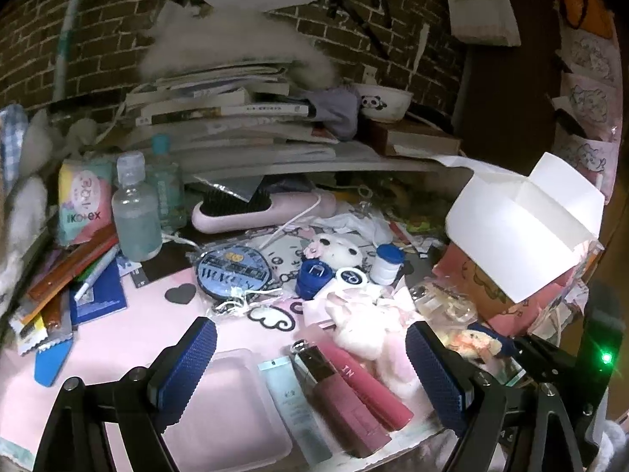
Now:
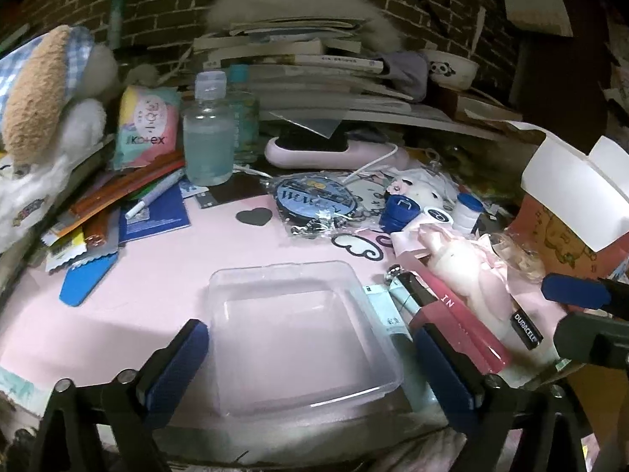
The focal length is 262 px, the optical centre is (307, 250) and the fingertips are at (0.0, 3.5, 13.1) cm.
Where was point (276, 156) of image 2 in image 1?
[201, 223]
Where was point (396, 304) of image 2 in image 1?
[298, 376]
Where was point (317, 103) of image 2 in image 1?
[239, 161]
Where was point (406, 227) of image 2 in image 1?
[317, 295]
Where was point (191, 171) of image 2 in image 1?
[125, 249]
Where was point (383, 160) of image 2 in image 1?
[308, 212]
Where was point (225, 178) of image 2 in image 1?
[155, 251]
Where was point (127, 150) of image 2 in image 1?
[69, 229]
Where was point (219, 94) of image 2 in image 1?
[139, 177]
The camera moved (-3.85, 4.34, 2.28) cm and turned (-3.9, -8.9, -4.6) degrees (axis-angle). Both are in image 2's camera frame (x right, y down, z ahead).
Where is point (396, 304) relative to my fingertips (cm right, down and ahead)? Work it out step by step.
Same point in image 1: (298, 376)
Lens distortion: too large to triangulate
Depth by eye ≈ 14.3 cm
Right of the camera ≈ 5.1 cm
Down from the camera ≈ 3.1 cm
Offset = (right, down, depth) - fingertips = (5.1, 3.1, 14.3) - (0.0, 3.5, 13.1) = (5.1, -0.4, 1.2) cm
Would closing now pinch that exact spot? no
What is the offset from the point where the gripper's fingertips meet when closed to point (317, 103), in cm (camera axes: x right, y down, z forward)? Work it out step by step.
Same point in image 1: (239, 161)
Lens distortion: too large to triangulate
Depth by eye ≈ 28.0 cm
Right of the camera ≈ 1.1 cm
Down from the camera ≈ -17.8 cm
Offset = (right, down, depth) - fingertips = (1.1, -17.8, 28.0) - (0.0, 3.5, 13.1) = (1.1, -21.3, 14.9) cm
Would closing now pinch that exact spot? no
